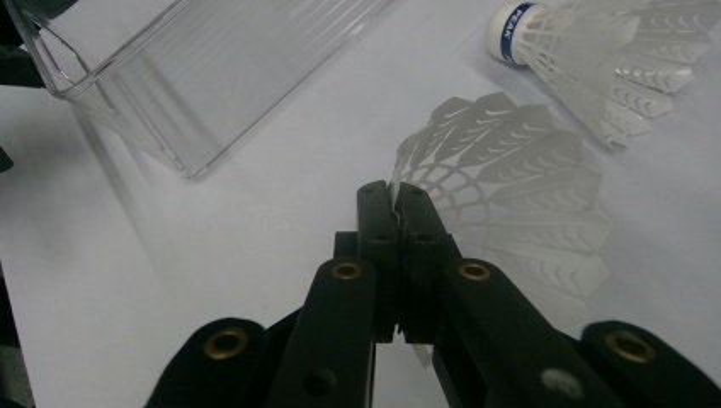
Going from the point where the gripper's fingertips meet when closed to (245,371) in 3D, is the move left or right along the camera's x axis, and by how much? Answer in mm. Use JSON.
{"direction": "left", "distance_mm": 25}

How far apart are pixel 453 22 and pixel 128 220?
0.703ft

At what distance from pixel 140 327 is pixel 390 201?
15.1cm

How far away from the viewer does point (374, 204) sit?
0.101 meters

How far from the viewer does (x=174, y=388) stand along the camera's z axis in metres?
0.049

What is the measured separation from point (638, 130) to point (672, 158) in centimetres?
1.7

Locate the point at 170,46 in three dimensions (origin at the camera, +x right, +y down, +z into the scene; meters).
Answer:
(-0.136, -0.115, 0.265)

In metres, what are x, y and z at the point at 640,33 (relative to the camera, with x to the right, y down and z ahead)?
(0.113, -0.069, 0.147)

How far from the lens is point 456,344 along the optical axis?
0.227 feet

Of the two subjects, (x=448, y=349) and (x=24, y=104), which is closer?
(x=448, y=349)

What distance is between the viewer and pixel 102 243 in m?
0.210

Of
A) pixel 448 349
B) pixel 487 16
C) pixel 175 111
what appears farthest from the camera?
pixel 175 111

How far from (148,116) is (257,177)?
105 mm

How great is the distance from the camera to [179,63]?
25.4 cm

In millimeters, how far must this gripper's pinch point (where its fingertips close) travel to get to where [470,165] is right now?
51

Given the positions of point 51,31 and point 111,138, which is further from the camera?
point 51,31

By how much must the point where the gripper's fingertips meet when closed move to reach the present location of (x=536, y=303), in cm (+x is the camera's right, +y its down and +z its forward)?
(5.1, 2.5, 1.1)

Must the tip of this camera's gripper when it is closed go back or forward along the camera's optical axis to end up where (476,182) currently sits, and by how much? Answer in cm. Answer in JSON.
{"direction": "forward", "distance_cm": 3.2}

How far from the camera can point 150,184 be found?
0.715 feet

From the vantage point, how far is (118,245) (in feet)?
0.675

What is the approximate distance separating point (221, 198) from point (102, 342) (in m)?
0.092

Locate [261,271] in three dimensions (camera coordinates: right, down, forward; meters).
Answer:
(-0.046, 0.031, 0.174)

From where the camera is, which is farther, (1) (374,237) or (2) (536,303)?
(2) (536,303)

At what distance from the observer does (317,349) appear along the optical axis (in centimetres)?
5.5

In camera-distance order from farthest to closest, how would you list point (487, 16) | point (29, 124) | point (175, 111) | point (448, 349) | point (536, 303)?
1. point (29, 124)
2. point (175, 111)
3. point (487, 16)
4. point (536, 303)
5. point (448, 349)

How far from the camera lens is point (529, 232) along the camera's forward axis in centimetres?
13.6

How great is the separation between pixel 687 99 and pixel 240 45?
24.1 cm
